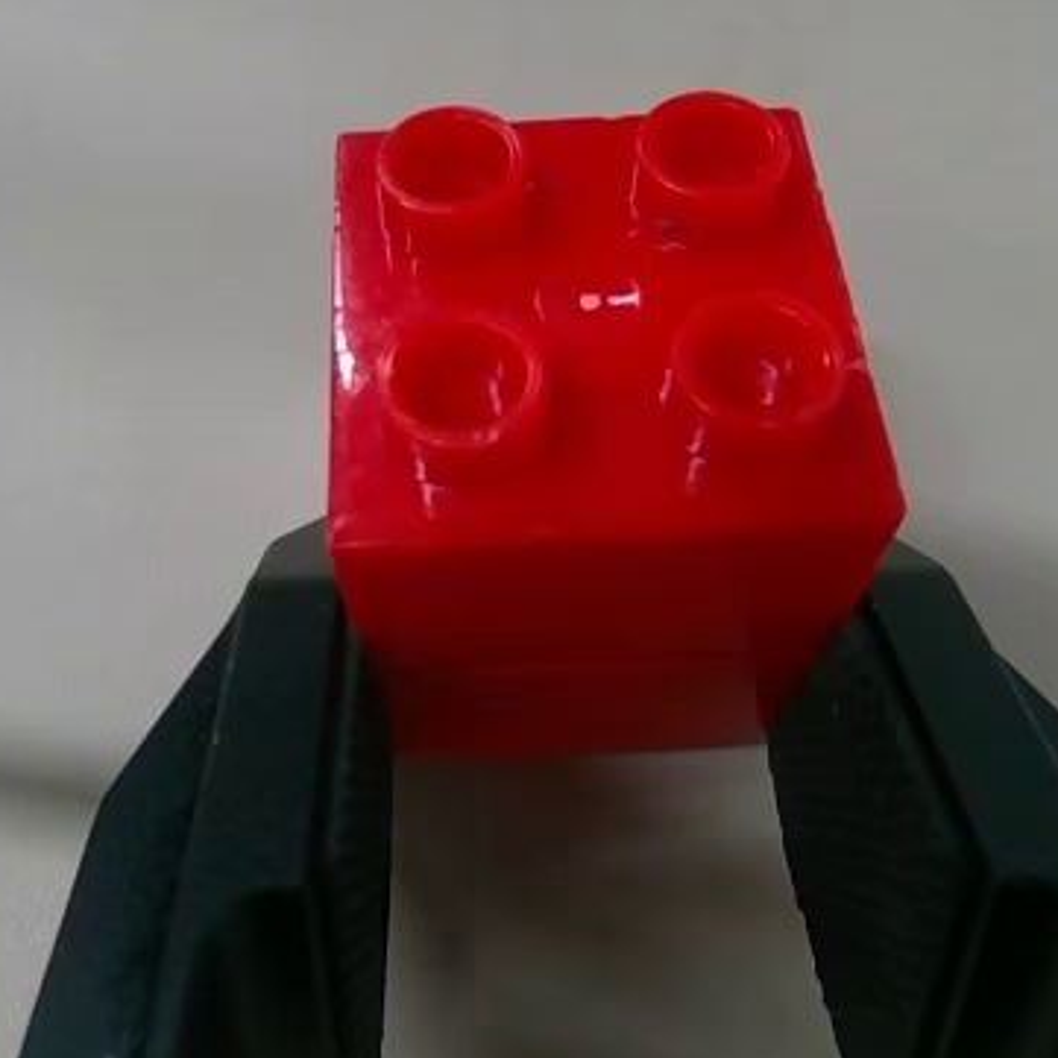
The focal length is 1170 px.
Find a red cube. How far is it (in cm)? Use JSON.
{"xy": [613, 476], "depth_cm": 6.7}
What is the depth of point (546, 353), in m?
0.071
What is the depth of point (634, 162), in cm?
7.8
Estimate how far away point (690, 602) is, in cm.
7.1
